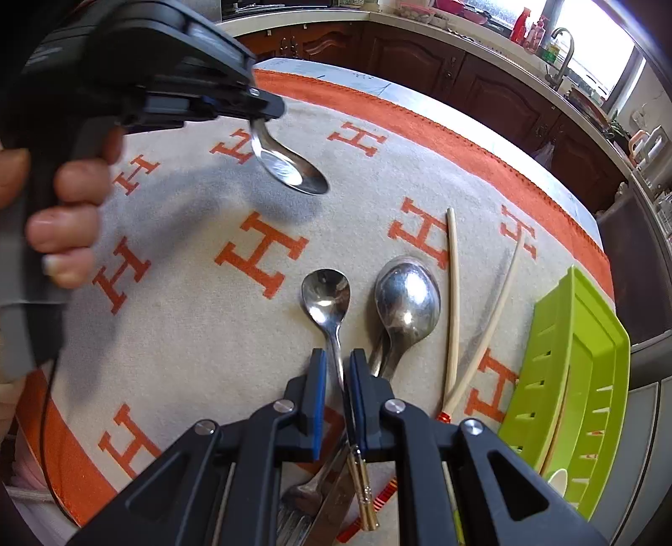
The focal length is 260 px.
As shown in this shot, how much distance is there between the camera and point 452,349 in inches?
5.31

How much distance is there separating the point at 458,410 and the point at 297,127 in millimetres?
263

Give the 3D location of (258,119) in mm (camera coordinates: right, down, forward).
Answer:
(-52, -113, 138)

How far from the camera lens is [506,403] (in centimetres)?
12.7

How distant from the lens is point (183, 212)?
157 mm

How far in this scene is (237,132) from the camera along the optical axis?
0.201 meters

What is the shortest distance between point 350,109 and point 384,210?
0.157 m

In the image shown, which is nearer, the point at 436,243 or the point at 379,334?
the point at 379,334

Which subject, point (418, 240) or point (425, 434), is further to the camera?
point (418, 240)

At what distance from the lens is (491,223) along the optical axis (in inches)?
7.36

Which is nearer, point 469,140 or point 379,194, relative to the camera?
point 379,194

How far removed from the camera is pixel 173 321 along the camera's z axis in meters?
0.127

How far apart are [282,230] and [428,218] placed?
0.106 m

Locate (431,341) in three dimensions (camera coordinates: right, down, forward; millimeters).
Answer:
(55, 30, 140)

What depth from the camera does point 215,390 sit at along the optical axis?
0.380ft

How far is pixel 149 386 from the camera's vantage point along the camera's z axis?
0.109 meters

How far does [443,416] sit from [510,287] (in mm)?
111

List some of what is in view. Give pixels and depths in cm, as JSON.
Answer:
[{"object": "blanket", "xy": [177, 319], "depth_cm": 12.7}]
